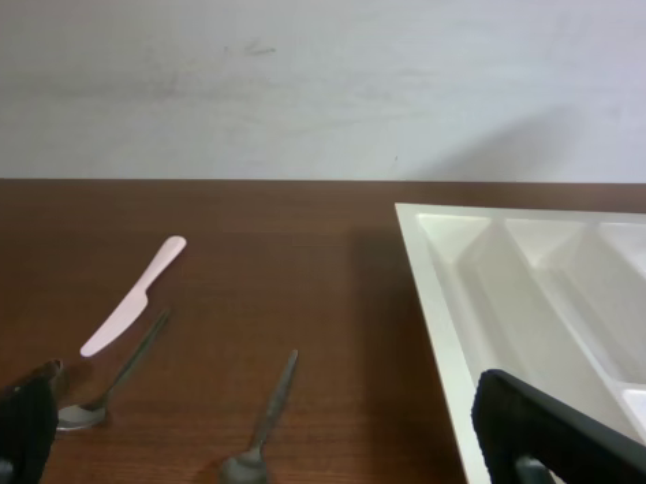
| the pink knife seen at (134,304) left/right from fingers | 11.5 centimetres left. |
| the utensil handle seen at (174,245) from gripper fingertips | 37.6 centimetres. |
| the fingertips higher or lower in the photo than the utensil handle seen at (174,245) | Lower. |
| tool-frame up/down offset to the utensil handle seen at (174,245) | 13.5 centimetres down. |
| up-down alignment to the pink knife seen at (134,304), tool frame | 14.6 centimetres down. |
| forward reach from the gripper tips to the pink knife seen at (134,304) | 24.6 centimetres. |
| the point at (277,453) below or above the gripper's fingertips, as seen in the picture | Below. |
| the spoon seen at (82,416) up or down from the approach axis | Down. |
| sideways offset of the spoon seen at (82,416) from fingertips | 11.7 centimetres left. |
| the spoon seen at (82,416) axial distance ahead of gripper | 13.1 centimetres. |
